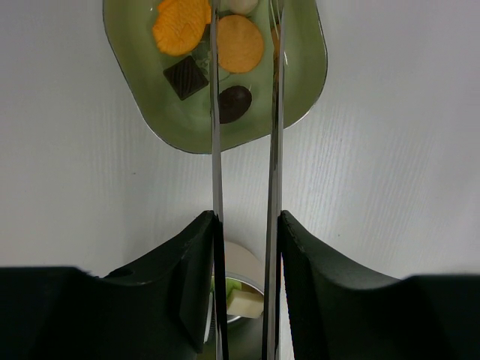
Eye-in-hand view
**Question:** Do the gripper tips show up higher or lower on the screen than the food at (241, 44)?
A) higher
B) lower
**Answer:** B

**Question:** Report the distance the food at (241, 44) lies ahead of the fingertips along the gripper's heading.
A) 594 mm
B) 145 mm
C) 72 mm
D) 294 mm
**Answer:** B

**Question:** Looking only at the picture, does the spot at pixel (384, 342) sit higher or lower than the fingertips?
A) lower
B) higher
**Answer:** A

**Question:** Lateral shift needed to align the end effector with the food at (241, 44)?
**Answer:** left by 5 mm

